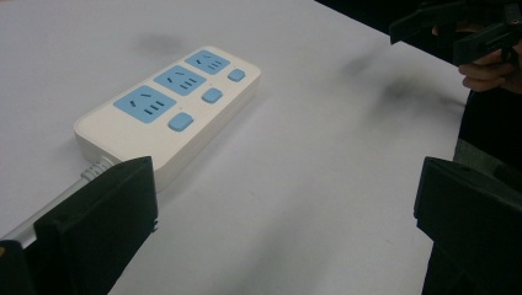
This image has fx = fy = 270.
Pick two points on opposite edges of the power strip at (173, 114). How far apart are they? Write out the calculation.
Actual span ~ 7.3 cm
Opposite edges: (142, 83), (205, 145)
Span in pixels = sqrt((205 - 142)**2 + (145 - 83)**2) = 88 px
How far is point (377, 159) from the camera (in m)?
0.265
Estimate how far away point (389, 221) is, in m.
0.217
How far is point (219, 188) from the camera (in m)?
0.203
